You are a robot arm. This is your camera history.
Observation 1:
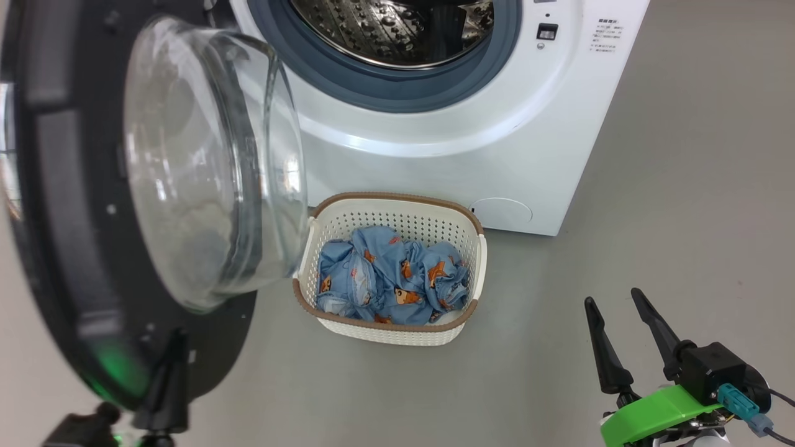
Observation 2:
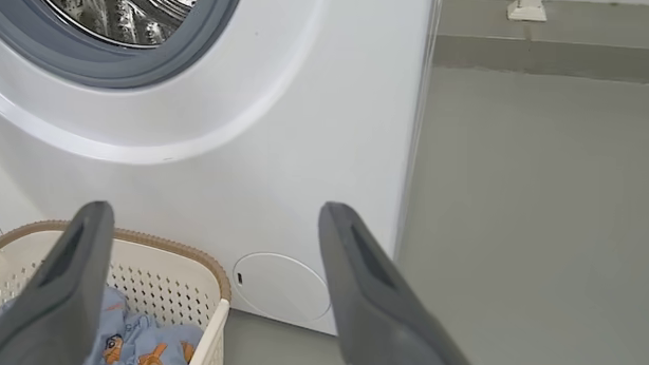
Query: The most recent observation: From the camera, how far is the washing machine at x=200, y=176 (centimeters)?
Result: Depth: 48.6 centimetres.
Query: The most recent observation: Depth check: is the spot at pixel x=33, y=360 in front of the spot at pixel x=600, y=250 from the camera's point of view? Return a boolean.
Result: true
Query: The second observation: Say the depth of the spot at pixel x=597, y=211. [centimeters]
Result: About 78.8 centimetres.
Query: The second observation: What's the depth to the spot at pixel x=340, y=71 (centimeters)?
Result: It's 38.6 centimetres away.
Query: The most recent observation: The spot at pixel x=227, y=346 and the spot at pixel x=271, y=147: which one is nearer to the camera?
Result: The spot at pixel x=271, y=147 is closer.
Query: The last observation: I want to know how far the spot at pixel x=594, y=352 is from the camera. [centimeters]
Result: Maybe 61.3 centimetres.
